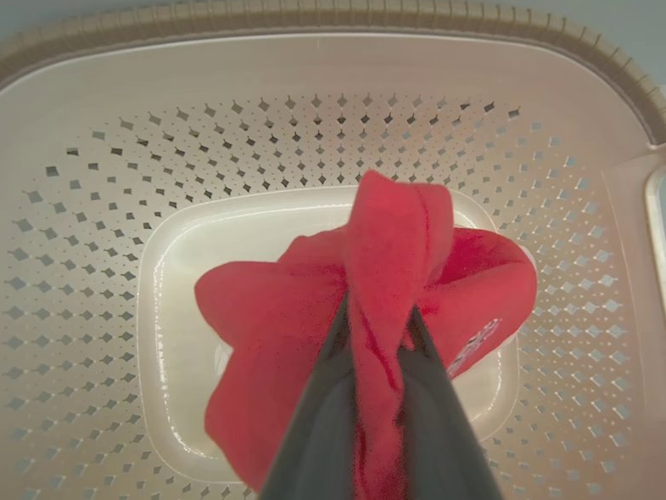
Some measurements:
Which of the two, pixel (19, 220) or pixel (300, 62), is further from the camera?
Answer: Pixel (19, 220) sits farther back.
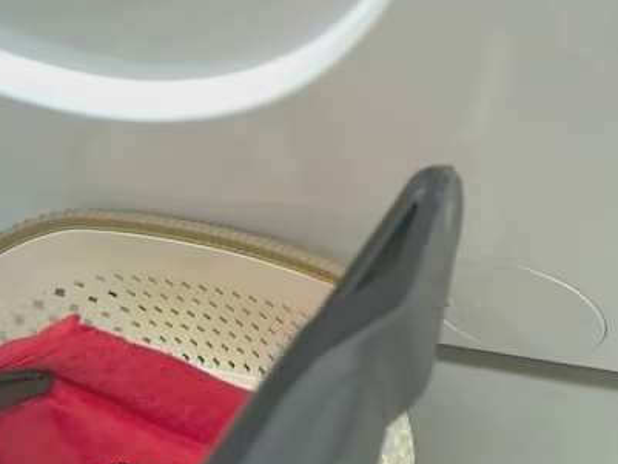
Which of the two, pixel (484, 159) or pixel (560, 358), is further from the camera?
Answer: Pixel (560, 358) sits farther back.
